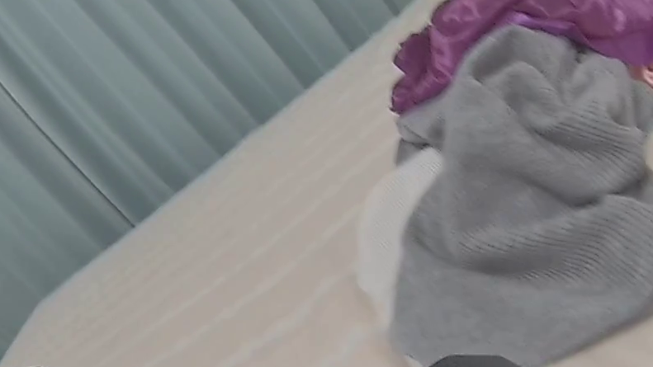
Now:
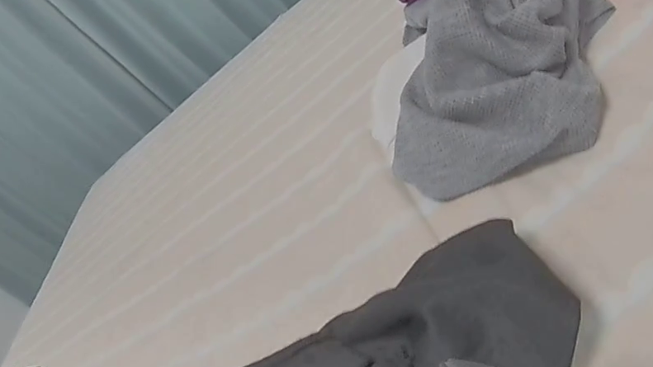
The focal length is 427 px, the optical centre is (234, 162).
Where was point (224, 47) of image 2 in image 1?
[193, 164]
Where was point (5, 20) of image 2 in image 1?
out of view
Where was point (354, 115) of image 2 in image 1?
[333, 253]
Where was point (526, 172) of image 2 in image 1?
[595, 346]
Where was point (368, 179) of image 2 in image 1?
[353, 347]
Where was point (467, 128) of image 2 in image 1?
[510, 285]
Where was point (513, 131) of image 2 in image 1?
[584, 289]
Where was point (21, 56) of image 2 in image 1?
out of view
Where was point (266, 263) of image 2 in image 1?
out of view
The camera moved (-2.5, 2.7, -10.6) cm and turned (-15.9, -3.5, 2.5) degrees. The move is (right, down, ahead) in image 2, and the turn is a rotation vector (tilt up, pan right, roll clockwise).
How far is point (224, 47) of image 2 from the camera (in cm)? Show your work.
Same point in image 1: (193, 164)
Lens distortion: small
Without the rotation = (193, 164) rotated by (15.9, 3.5, -2.5) degrees = (216, 44)
Parallax in x = 216 - 224 = -8 px, too small to triangulate
Depth ~ 154.4 cm
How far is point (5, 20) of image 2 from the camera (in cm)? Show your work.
Same point in image 1: out of view, so can't triangulate
Depth ~ 149.6 cm
